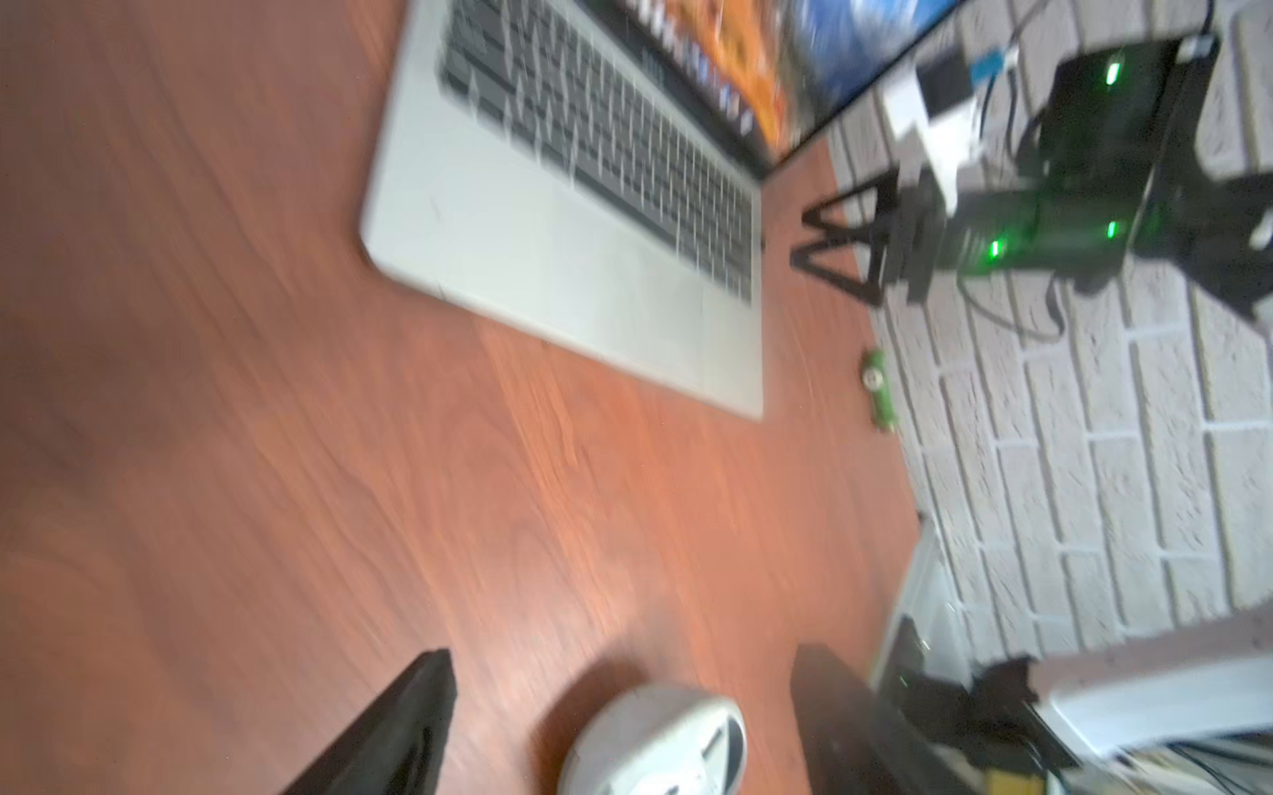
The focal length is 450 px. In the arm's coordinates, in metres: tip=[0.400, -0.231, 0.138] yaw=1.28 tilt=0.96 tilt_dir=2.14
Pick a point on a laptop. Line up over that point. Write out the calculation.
Laptop: pixel (590, 130)
Spot straight below the gripper: (422, 588)
Offset right in the picture ≈ 0.075 m
Offset up in the picture ≈ 0.243 m
Picture right, in the arm's axes = (cos(yaw), sin(yaw)) = (cos(1.28), sin(1.28)) = (0.287, 0.958)
Picture up, in the arm's axes = (-sin(yaw), cos(yaw)) = (-0.958, 0.287)
Move = offset right · picture right + offset up · picture up = 0.075 · (0.287, 0.958) + 0.243 · (-0.958, 0.287) = (-0.211, 0.142) m
Goal = tip + move = (0.400, -0.231) + (-0.211, 0.142) = (0.189, -0.089) m
Length of the move = √((-0.211)² + 0.142²) = 0.254 m
Lined up to begin with (within 0.02 m)? 0.254 ≥ 0.02, so no
